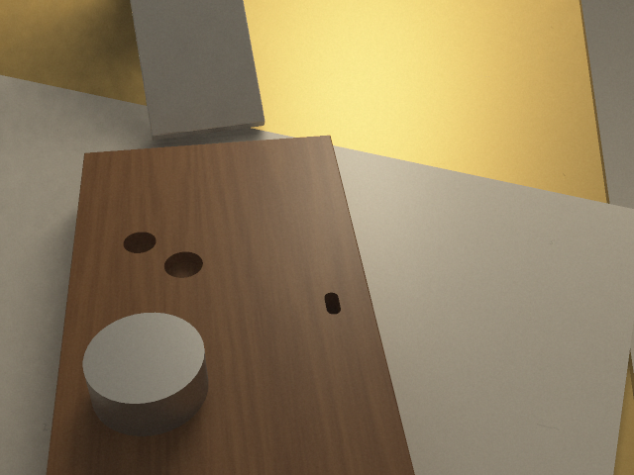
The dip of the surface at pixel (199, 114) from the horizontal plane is 39°.
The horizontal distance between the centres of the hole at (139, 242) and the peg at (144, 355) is 7.5 cm.
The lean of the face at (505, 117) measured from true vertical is 90°.
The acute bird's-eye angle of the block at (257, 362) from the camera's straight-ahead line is 7°.
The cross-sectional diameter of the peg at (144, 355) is 3.9 cm.
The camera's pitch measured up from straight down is 49°.
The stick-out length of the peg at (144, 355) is 1.6 cm.
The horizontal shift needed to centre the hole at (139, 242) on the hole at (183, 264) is 2.3 cm.
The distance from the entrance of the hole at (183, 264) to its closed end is 0.5 cm.
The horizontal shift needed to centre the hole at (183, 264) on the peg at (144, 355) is 6.1 cm.
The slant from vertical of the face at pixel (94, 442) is 90°.
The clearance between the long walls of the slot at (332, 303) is 0.5 cm.
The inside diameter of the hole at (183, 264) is 1.5 cm.
